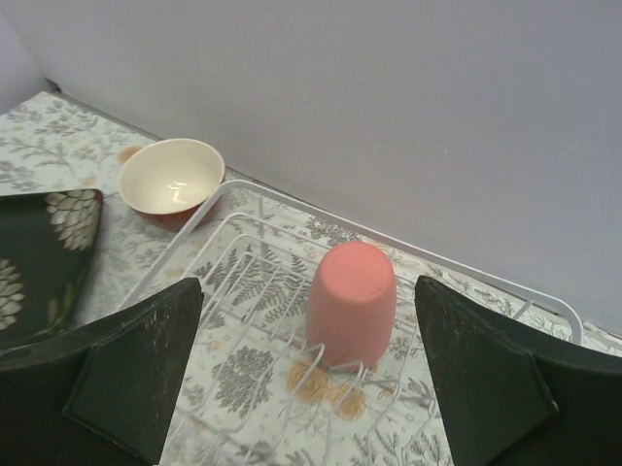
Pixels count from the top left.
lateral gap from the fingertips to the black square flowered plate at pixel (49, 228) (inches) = left 12
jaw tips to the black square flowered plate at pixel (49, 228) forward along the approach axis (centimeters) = 21
